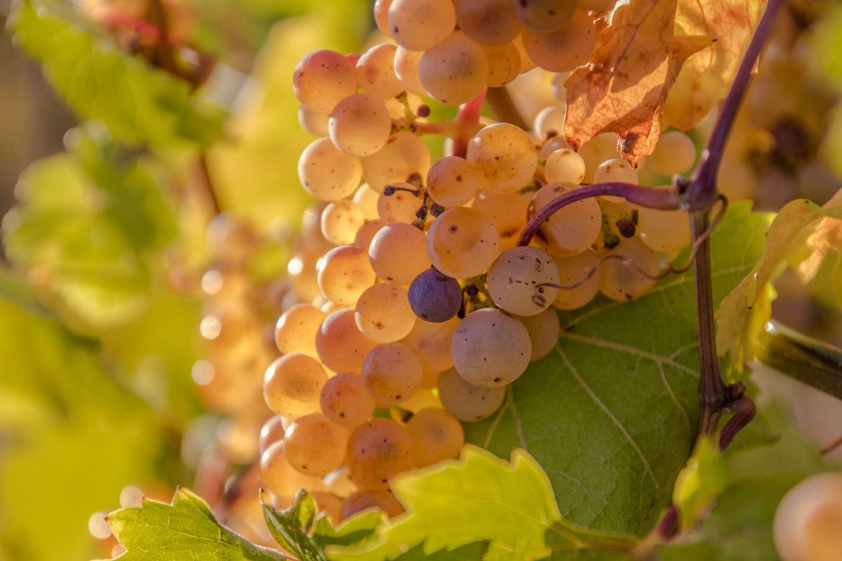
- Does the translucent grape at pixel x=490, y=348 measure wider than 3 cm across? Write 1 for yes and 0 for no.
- 0
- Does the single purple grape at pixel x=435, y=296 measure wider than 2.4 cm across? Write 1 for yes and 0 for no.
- 0
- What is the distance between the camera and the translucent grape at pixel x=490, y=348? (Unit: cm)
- 16.5 cm
